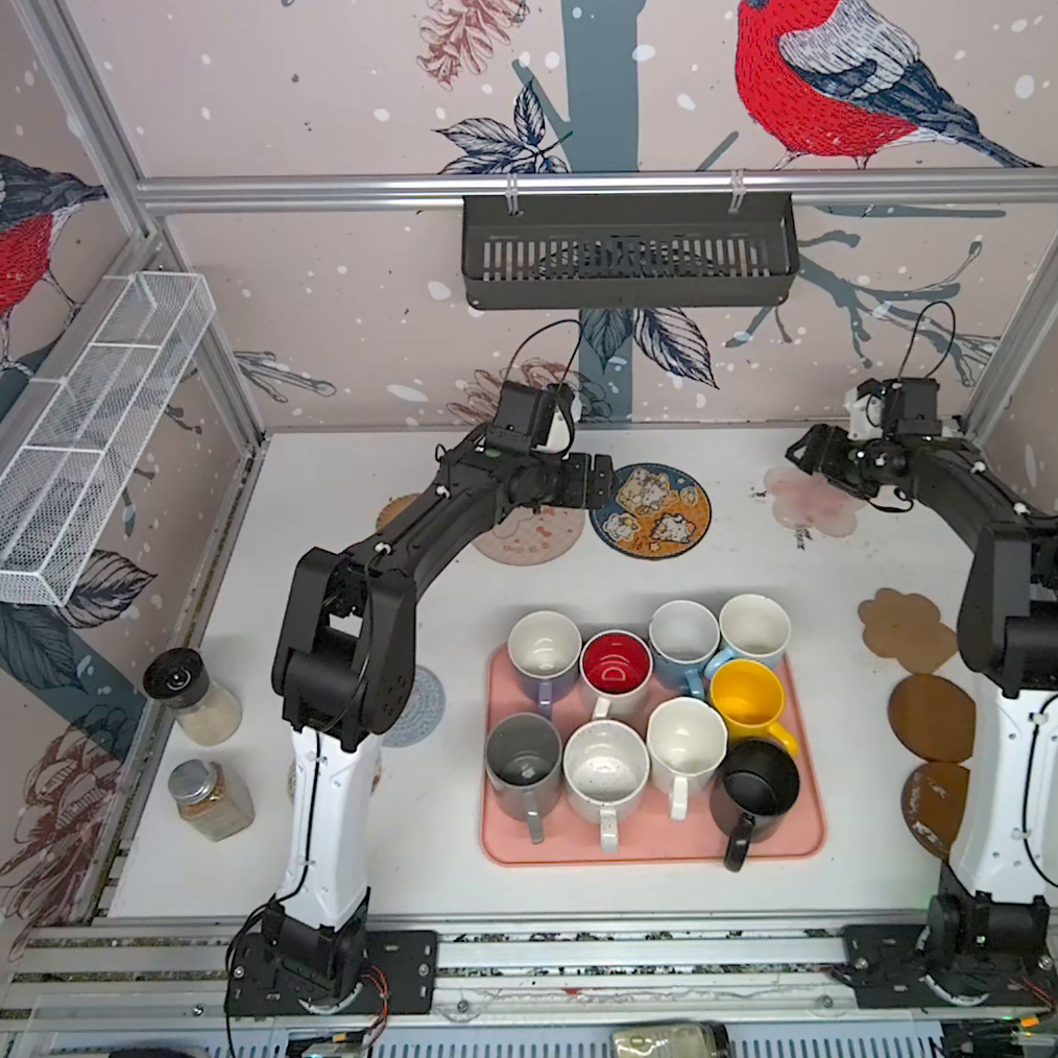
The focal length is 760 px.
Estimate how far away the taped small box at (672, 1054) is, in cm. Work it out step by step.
True span ≈ 11.0 cm
Endpoints: (610, 1054), (735, 1054)
Span in pixels = 735 − 610 = 125 px
Distance from the camera = focal length × true span / span in pixels = 760 × 11.0 / 125 = 66.9 cm
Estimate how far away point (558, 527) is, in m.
1.107
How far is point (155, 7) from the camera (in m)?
0.803
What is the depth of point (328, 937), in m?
0.635
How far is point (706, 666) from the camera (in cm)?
86.4
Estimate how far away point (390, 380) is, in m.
1.213
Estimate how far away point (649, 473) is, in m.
1.174
